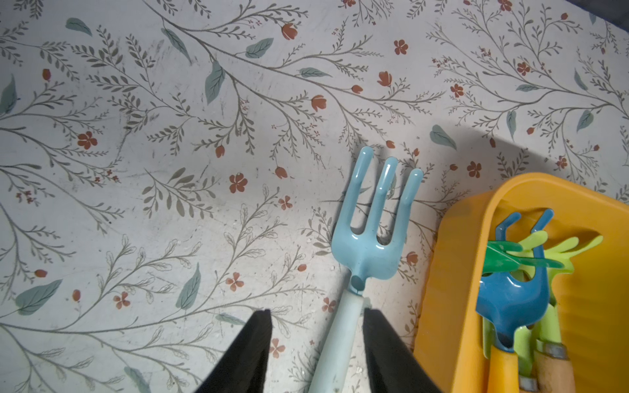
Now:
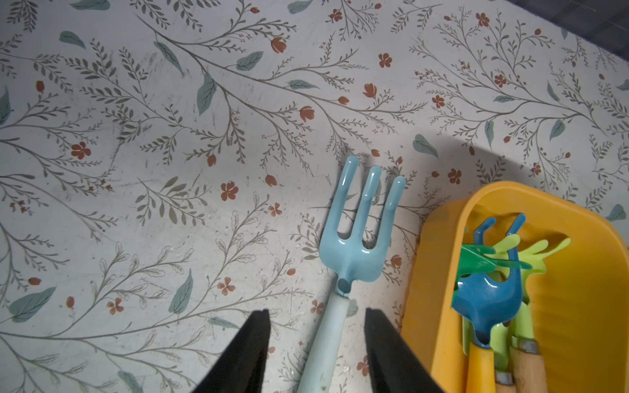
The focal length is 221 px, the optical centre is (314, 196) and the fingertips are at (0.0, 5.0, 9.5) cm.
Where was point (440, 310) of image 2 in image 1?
[465, 310]
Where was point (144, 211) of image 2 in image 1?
[151, 202]
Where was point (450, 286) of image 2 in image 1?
[475, 285]
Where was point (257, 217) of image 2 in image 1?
[267, 211]
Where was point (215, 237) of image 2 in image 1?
[223, 231]
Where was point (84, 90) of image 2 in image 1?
[90, 79]
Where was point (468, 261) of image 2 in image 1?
[490, 259]
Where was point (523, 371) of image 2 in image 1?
[549, 377]
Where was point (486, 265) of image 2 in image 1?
[508, 263]
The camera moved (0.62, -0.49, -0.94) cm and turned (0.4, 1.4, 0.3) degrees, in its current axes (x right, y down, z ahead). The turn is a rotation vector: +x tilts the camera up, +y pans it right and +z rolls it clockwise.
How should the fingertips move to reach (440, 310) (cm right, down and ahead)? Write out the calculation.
Same point in image 1: (465, 310)
Lens distortion: small
With the camera's turn undone = (465, 310) rotated by (-0.4, -1.4, -0.3) degrees = (458, 309)
Parallax in x = 458 − 440 = 18 px
Pixels from centre = 458 − 314 = 144 px
Depth = (focal length × move right − pixels from centre × move ahead) / parallax = (221 × 0.62 − 144 × (-0.94)) / 18 = (137.02 − (-135.36)) / 18 = 272.38 / 18 = 15.1 cm
Right of the camera ≈ 8.7 cm
Down from the camera ≈ 7.3 cm
Offset = (right, down, depth) − fingertips = (8.7, 7.3, 15.1) − (0.0, 5.0, 9.5) = (8.7, 2.3, 5.6) cm
If I closed now, would that point be between the fingertips? no
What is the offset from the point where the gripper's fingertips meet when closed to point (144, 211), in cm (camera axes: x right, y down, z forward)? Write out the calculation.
Same point in image 1: (151, 202)
Lens distortion: small
With the camera's turn undone = (151, 202) rotated by (-0.4, -1.4, -0.3) degrees = (143, 205)
Parallax in y = 205 − 211 = -6 px, too small to triangulate
Depth by eye ≈ 19.2 cm
Right of the camera = (x − centre x) × depth / focal length = (144 − 314) × 19.2 / 221 = -14.8 cm
Down from the camera = (y − centre y) × depth / focal length = (211 − 196) × 19.2 / 221 = 1.3 cm
Offset = (right, down, depth) − fingertips = (-14.8, 1.3, 19.2) − (0.0, 5.0, 9.5) = (-14.8, -3.7, 9.7) cm
If I closed now, would that point be between the fingertips? no
